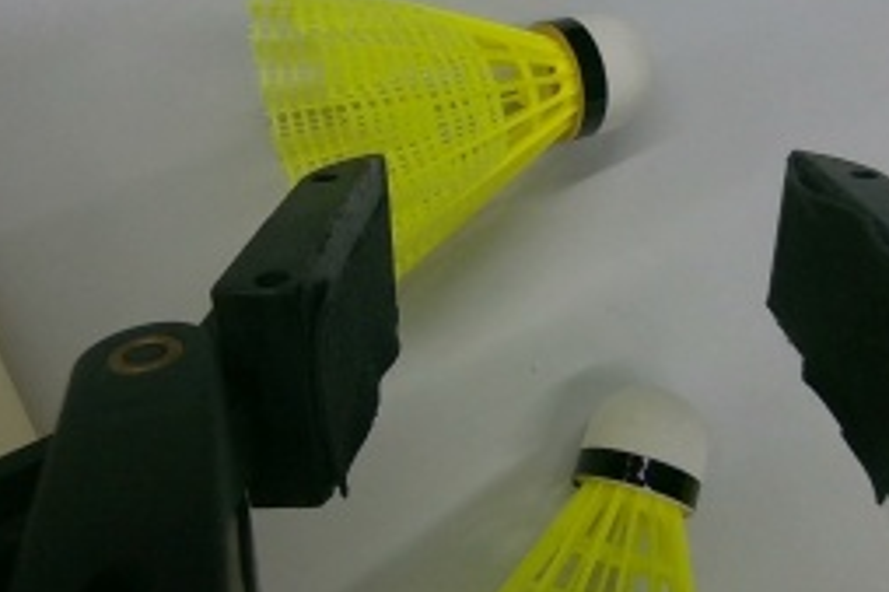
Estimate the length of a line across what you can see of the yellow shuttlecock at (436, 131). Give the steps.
Actual size ≈ 4.8 cm
Edges: (419, 259), (453, 13)
Size in pixels = √((453 - 419)² + (259 - 13)²) = 248 px
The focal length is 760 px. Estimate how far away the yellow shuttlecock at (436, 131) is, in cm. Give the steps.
Depth = focal length × actual size / size in pixels = 760 × 4.8 / 248 = 14.7 cm
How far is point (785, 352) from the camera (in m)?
0.185
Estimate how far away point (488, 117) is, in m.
0.145
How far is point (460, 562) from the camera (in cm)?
16.9
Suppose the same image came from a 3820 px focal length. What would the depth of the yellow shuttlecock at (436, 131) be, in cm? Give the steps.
Depth = focal length × actual size / size in pixels = 3820 × 4.8 / 248 = 73.9 cm
